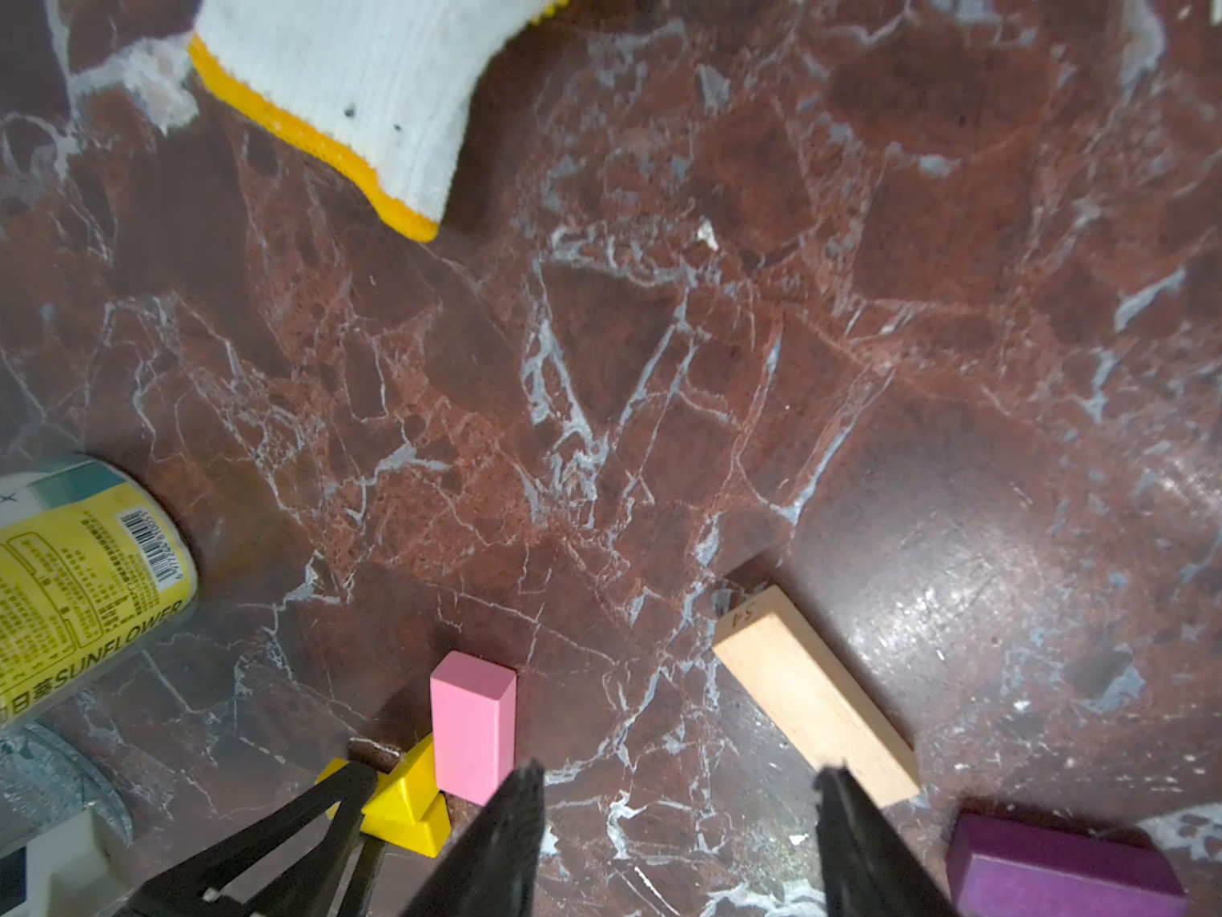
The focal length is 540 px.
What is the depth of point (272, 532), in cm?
21.7
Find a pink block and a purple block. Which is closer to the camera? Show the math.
Pink block: at (471, 685), depth ≈ 20.3 cm
Purple block: at (1101, 892), depth ≈ 16.7 cm
Comparison: 16.7 < 20.3
Answer: purple block
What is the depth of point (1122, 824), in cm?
17.3
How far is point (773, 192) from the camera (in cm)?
12.9
